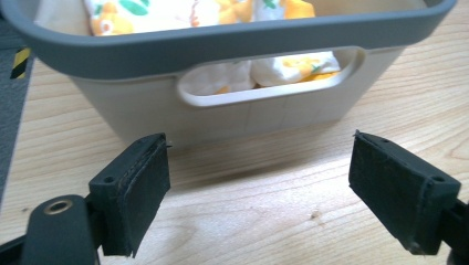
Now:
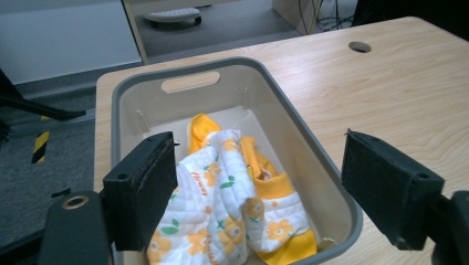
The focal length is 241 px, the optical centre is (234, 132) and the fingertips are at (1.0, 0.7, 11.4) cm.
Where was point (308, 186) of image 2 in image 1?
[341, 11]
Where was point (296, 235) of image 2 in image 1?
[321, 73]
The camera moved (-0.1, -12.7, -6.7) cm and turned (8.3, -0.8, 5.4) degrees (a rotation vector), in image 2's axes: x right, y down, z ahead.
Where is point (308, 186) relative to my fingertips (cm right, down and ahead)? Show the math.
Same point in image 1: (341, 11)
Lens distortion: small
With the camera's turn undone = (341, 11) rotated by (-8.3, 0.8, -5.4) degrees = (329, 43)
Disparity in y = 43 − 186 = -143 px
Pixels from centre = 43 − 132 = -89 px
Depth = (focal length × move down − pixels from centre × move ahead) / disparity = (241 × (-12.7) − (-89) × (-6.7)) / (-143) = (-3060.7 − 596.3) / (-143) = -3657 / (-143) = 25.6 cm
Right of the camera = (x − centre x) × depth / focal length = (308 − 234) × 25.6 / 241 = 7.9 cm
Down from the camera = (y − centre y) × depth / focal length = (186 − 132) × 25.6 / 241 = 5.7 cm
Offset = (right, down, depth) − fingertips = (7.9, 5.7, 25.6) − (1.0, 0.7, 11.4) = (6.9, 5.0, 14.2) cm
Would closing now pinch that exact spot? no
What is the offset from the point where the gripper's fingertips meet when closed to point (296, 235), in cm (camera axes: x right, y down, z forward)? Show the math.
Same point in image 1: (321, 73)
Lens distortion: small
With the camera's turn undone = (321, 73) rotated by (-8.3, 0.8, -5.4) degrees = (318, 101)
Disparity in y = 101 − 235 = -134 px
Pixels from centre = 101 − 132 = -31 px
Depth = (focal length × move down − pixels from centre × move ahead) / disparity = (241 × (-12.7) − (-31) × (-6.7)) / (-134) = (-3060.7 − 207.7) / (-134) = -3268.4 / (-134) = 24.4 cm
Right of the camera = (x − centre x) × depth / focal length = (296 − 234) × 24.4 / 241 = 6.3 cm
Down from the camera = (y − centre y) × depth / focal length = (235 − 132) × 24.4 / 241 = 10.4 cm
Offset = (right, down, depth) − fingertips = (6.3, 10.4, 24.4) − (1.0, 0.7, 11.4) = (5.3, 9.7, 13.0) cm
Would closing now pinch that exact spot? no
